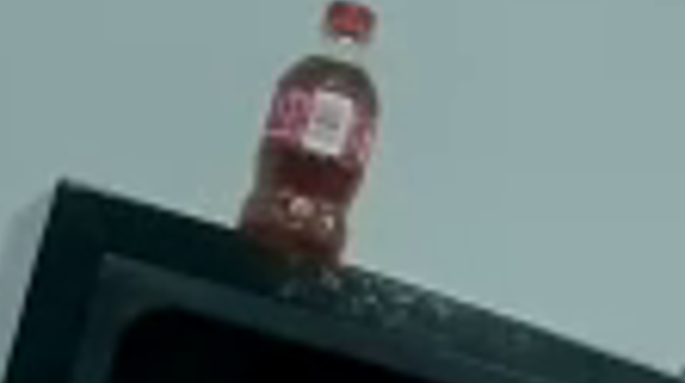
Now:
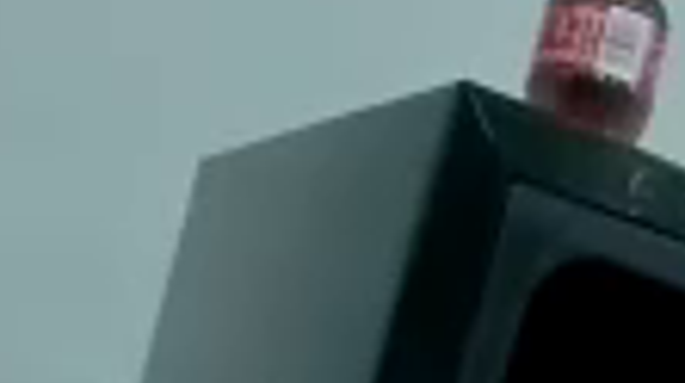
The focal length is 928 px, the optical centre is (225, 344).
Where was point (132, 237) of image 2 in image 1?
out of view
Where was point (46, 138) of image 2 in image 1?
out of view
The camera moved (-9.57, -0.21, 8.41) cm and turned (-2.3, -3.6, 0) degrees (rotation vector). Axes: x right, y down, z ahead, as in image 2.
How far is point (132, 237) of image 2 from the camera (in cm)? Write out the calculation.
Same point in image 1: out of view, so can't triangulate
Estimated depth ≈ 75.6 cm
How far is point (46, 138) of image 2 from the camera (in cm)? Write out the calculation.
Same point in image 1: out of view, so can't triangulate
Estimated depth ≈ 72.9 cm
